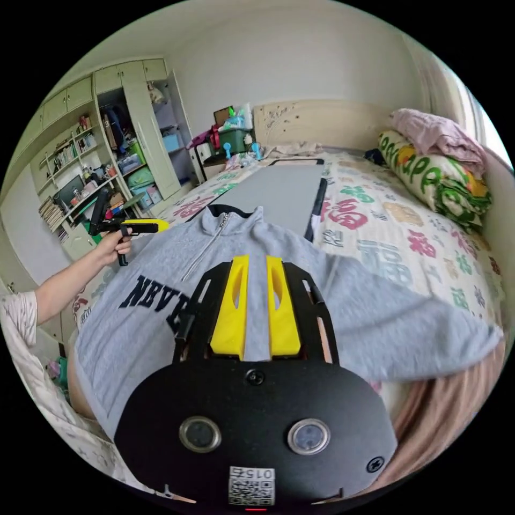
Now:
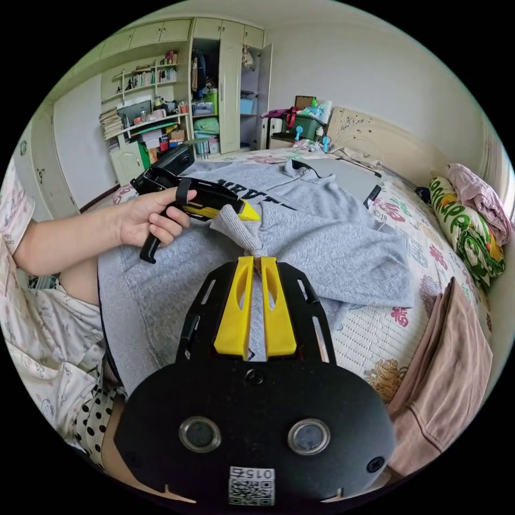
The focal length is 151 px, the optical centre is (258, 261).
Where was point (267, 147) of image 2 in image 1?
[204, 178]
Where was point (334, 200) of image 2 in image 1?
[264, 256]
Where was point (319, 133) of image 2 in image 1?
[248, 141]
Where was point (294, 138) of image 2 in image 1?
[226, 157]
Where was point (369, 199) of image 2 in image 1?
[315, 215]
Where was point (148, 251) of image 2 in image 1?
moved
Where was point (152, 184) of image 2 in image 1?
moved
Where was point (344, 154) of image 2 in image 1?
[278, 153]
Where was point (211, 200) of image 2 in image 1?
moved
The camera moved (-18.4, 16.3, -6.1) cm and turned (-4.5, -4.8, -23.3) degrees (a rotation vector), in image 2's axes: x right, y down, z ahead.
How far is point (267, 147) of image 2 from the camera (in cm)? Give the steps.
In image 1: (204, 178)
Lens distortion: too large to triangulate
Depth ≈ 189.8 cm
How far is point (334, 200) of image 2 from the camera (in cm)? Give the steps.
In image 1: (264, 256)
Lens distortion: too large to triangulate
Depth ≈ 41.6 cm
